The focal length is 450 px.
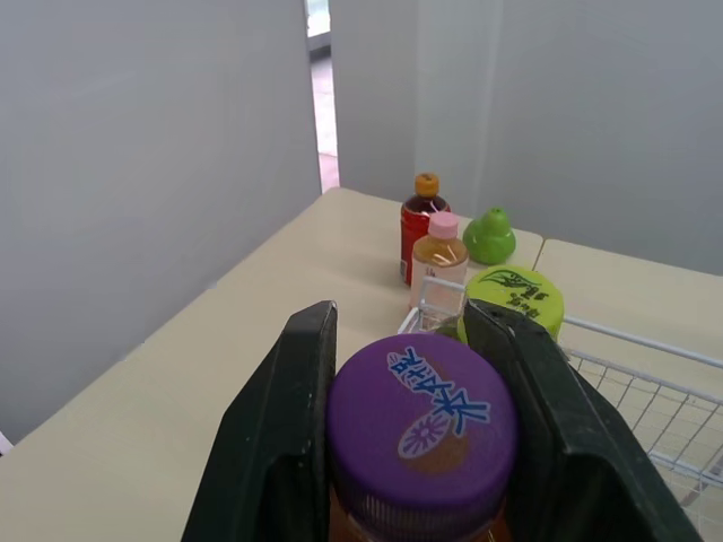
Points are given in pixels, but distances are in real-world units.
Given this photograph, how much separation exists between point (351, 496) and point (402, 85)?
868mm

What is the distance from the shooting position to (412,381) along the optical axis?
72 millimetres

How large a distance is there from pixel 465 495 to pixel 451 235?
413 millimetres

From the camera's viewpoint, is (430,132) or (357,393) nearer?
(357,393)

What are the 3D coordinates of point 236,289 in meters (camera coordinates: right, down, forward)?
(-0.179, 0.025, 0.630)

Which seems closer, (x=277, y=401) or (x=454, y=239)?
(x=277, y=401)

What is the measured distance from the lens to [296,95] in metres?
0.849

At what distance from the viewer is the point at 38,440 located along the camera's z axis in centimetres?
44.6

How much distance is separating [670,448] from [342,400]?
18.34 inches

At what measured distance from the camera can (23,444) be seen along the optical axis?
1.457ft

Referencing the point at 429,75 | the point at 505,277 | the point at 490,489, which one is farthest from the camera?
the point at 429,75

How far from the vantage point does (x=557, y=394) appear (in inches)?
2.49

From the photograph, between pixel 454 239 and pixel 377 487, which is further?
pixel 454 239

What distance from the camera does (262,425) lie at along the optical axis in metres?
0.060

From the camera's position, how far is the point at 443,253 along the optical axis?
46.7 cm

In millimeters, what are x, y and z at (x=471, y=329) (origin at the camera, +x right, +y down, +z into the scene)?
(22, 12, 92)

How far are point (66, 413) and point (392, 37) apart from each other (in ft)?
2.485

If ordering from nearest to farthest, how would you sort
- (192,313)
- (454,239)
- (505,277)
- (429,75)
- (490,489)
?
(490,489) < (505,277) < (454,239) < (192,313) < (429,75)

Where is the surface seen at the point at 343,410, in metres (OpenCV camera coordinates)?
(-0.003, 0.022, 0.069)

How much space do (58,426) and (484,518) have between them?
21.09 inches

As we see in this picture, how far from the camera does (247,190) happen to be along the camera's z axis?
0.813 meters

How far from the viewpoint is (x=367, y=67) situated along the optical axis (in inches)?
33.51

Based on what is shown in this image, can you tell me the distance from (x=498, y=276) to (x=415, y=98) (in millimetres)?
753
